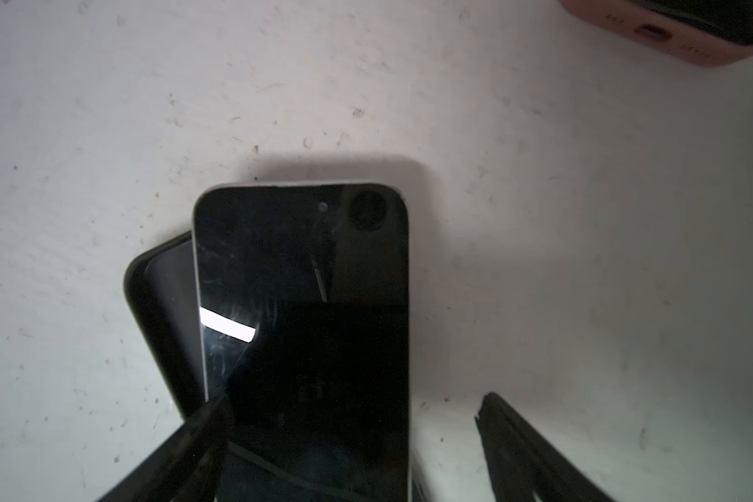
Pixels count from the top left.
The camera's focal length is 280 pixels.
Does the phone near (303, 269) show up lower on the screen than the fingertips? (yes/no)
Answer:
no
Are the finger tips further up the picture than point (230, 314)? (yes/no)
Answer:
no
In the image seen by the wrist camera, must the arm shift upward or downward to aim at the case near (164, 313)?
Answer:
up
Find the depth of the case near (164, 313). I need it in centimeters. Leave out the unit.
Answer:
11
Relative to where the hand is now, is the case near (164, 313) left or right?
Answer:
left
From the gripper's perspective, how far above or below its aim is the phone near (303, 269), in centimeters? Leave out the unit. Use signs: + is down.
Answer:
-4
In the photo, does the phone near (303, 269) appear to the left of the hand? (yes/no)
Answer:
yes
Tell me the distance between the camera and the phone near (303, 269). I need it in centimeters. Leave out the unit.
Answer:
9
